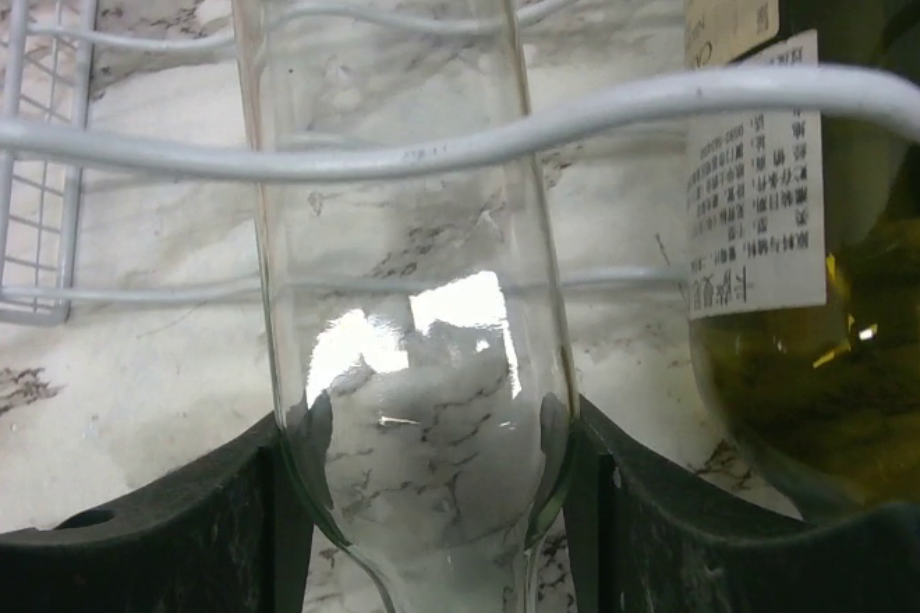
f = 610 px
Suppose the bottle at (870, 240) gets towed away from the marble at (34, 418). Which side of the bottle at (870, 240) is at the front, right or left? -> right
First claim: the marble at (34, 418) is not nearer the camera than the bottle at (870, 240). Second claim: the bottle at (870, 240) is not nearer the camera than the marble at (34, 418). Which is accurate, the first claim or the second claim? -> the first claim
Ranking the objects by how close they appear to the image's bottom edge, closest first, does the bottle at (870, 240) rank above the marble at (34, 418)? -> no
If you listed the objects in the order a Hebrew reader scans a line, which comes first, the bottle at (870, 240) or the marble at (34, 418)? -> the bottle
